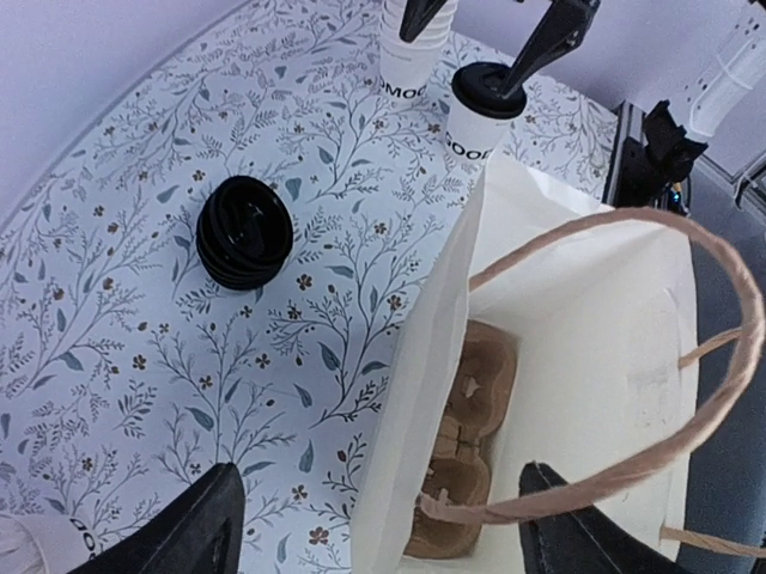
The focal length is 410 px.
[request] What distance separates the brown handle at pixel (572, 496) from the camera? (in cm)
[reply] The depth is 7.1 centimetres.
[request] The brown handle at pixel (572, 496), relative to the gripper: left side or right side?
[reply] It's right for the brown handle at pixel (572, 496).
